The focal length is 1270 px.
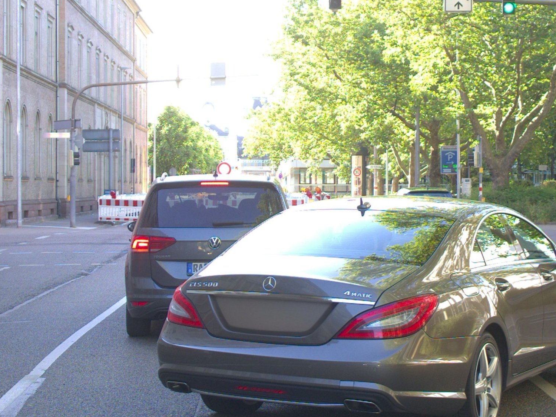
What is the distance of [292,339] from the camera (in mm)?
6856

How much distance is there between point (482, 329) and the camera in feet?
23.8

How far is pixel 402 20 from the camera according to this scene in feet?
188

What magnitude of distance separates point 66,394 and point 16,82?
37100 mm

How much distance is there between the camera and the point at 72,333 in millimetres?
13087

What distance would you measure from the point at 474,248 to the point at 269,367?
1341 millimetres

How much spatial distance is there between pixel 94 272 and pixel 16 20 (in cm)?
2618

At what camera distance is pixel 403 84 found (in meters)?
65.7

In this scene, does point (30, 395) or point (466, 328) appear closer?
point (466, 328)

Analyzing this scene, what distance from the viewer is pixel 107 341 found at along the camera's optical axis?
12.3 m

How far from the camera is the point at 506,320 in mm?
7618

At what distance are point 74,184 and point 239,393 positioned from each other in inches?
1989

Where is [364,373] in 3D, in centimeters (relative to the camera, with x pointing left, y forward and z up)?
(-45, 661, -85)

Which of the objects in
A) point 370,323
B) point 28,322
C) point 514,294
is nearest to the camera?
point 370,323

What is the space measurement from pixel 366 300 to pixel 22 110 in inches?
1627

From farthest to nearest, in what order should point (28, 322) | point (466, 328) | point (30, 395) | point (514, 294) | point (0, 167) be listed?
1. point (0, 167)
2. point (28, 322)
3. point (30, 395)
4. point (514, 294)
5. point (466, 328)

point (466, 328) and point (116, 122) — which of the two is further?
point (116, 122)

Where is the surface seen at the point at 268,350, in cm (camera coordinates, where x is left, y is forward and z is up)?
(5, 689, -76)

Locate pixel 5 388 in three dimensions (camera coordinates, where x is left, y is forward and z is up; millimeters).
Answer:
(2074, 9672, -1363)

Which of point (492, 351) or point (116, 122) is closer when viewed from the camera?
point (492, 351)

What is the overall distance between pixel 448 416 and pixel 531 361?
121cm

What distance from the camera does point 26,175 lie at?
154 feet

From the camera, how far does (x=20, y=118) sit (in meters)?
46.8
